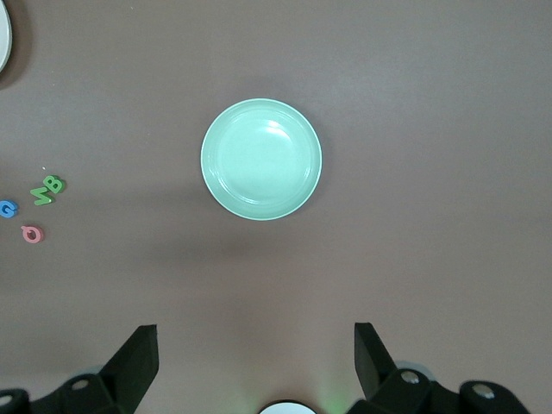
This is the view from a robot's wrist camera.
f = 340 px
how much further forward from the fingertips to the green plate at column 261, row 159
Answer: Roughly 41.4 cm.
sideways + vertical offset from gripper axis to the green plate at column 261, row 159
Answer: 1.2 cm left; 9.6 cm up.
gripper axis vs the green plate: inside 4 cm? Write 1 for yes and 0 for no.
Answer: 0
